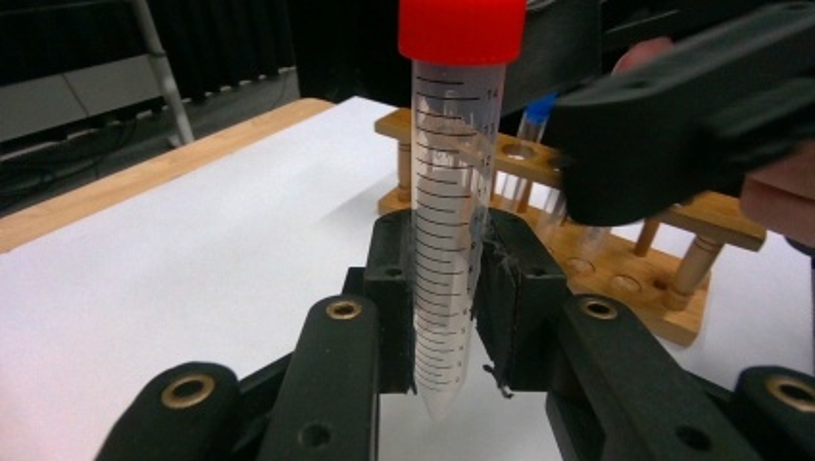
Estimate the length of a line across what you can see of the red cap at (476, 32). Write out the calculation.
True size ≈ 1.8 cm
Opposite edges: (400, 32), (521, 32)
Apparent size = 521 − 400 = 121 px
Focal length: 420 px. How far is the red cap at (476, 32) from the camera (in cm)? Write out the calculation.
Depth = focal length × true size ÷ apparent size = 420 × 1.8 ÷ 121 = 6.2 cm
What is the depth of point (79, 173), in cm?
159.4
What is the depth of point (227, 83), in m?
2.21
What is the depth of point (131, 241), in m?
0.33
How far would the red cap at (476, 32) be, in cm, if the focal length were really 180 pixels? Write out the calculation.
Depth = focal length × true size ÷ apparent size = 180 × 1.8 ÷ 121 = 2.7 cm
